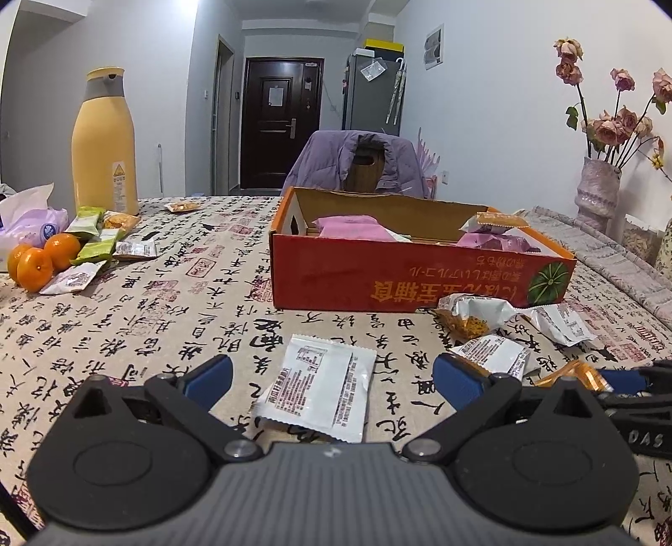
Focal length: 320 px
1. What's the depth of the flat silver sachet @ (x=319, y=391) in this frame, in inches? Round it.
Approx. 7in.
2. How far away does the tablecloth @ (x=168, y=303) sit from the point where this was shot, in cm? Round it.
Approx. 27cm.
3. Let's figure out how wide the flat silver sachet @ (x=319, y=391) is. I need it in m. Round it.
Approx. 0.06m.
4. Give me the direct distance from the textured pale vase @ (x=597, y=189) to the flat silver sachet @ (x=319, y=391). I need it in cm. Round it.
Approx. 86cm.
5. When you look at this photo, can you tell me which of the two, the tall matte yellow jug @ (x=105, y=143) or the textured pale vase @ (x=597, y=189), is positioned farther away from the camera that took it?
The textured pale vase.
